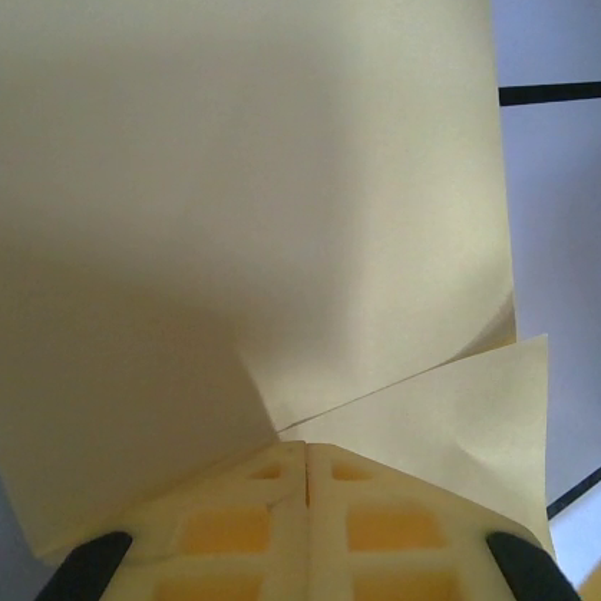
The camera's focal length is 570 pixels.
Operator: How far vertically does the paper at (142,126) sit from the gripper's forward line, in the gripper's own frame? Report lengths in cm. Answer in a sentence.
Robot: Viewed through the wrist-mounted camera, the paper at (142,126) is displaced vertically from the gripper's boresight by 5.5 cm up.
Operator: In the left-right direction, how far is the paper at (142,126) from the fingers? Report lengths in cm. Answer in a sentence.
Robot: The left-right offset of the paper at (142,126) with respect to the end effector is 2.2 cm left.
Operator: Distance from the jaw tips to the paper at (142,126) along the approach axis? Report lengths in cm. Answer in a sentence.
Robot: In the pointing direction, the distance still to close between the jaws and the paper at (142,126) is 0.9 cm.
